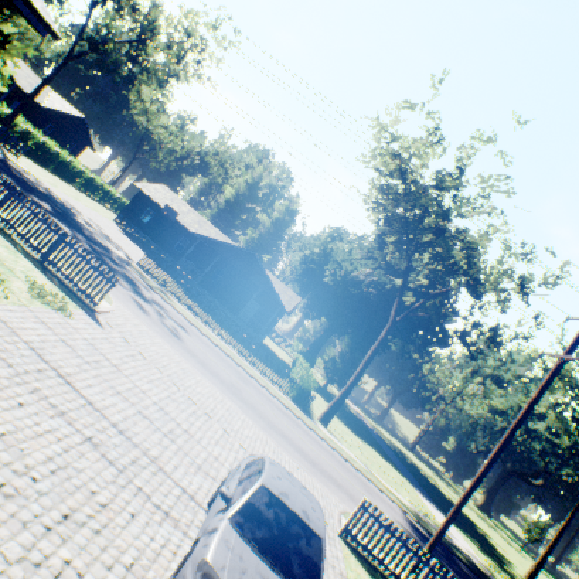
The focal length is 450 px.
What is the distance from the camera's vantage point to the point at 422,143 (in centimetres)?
3134

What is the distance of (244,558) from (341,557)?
7.51 metres

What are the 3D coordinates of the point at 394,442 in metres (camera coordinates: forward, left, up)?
(75.74, -16.53, -23.76)

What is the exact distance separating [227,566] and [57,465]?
290cm

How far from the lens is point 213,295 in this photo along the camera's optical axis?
1784 inches

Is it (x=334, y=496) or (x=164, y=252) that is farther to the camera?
(x=164, y=252)

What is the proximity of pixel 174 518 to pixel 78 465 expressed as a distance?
6.36ft

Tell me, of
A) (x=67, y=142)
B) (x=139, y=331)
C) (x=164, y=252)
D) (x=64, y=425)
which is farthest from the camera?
(x=67, y=142)

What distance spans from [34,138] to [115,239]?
1488cm

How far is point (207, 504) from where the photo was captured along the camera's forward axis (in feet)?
30.3

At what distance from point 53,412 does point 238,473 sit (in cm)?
344

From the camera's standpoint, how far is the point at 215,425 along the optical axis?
46.4 feet

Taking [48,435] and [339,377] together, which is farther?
[339,377]

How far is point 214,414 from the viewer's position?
14945 millimetres

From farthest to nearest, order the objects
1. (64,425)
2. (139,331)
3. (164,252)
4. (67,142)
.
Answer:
(67,142) → (164,252) → (139,331) → (64,425)

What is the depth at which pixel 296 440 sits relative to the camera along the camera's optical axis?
20.8 metres

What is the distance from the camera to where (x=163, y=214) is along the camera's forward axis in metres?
47.7

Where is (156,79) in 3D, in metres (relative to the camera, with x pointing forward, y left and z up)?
(35.44, 11.03, 17.39)

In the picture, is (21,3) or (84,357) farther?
(84,357)

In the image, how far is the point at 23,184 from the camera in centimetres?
2507

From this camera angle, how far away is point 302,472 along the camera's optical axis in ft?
55.4

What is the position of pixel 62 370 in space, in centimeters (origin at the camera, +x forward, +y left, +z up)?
(956, 472, -162)

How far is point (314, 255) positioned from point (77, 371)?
1978 inches
